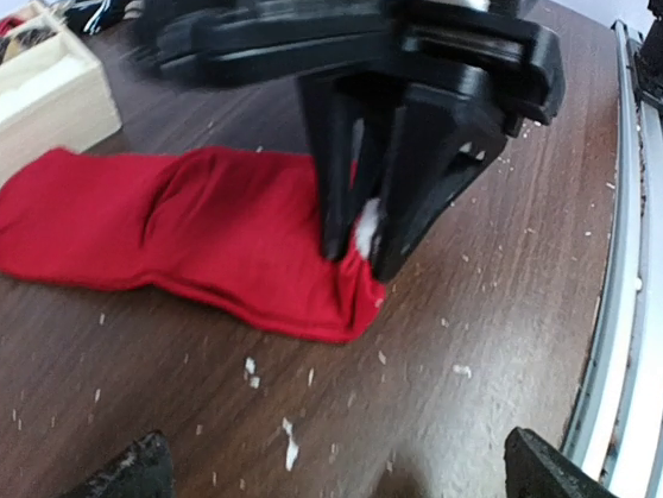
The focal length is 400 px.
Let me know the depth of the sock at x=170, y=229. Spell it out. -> seven inches
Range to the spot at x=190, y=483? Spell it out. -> five inches
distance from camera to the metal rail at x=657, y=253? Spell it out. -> seven inches
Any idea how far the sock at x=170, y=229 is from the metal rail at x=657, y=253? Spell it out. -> eleven inches
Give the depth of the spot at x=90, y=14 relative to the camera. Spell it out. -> thirteen inches
